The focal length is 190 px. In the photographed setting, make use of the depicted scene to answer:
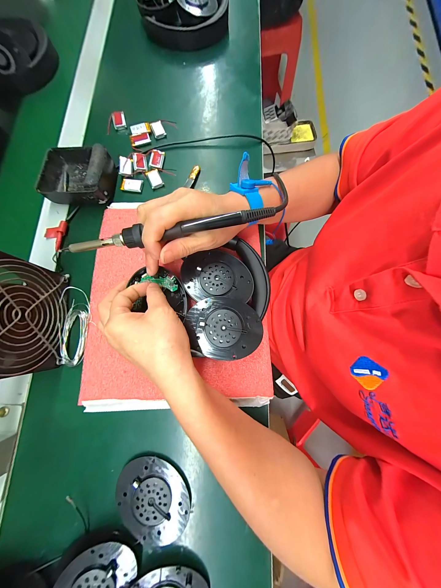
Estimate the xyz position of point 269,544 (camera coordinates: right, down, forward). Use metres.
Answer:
(0.041, 0.206, 0.159)

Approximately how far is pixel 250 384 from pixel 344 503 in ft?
0.388

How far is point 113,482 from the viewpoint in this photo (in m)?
0.216

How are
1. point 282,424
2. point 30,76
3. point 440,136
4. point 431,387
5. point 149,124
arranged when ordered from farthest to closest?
point 282,424
point 30,76
point 149,124
point 440,136
point 431,387

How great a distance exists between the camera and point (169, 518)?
0.206 m

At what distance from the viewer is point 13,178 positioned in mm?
448

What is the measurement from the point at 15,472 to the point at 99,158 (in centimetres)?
39.3

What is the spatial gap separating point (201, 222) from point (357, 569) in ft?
0.963

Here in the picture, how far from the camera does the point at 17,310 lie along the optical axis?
19.6 cm

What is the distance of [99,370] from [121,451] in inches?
3.77

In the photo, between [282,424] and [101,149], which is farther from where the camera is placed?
[282,424]

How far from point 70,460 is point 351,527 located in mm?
281

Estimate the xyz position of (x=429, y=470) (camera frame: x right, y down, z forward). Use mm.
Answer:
(140, 118, 129)

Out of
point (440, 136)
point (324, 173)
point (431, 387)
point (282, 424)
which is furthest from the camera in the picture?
point (282, 424)

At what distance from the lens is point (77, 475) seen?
21.9 centimetres

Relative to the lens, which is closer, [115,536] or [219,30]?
[115,536]

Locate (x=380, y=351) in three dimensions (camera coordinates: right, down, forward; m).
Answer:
(0.139, 0.050, 0.167)

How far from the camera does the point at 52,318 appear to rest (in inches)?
9.20

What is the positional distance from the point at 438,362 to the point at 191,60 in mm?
590

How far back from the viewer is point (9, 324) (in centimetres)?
18.6

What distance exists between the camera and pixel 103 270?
0.869 ft

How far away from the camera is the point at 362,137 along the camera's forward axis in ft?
0.776

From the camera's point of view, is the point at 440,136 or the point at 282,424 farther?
the point at 282,424
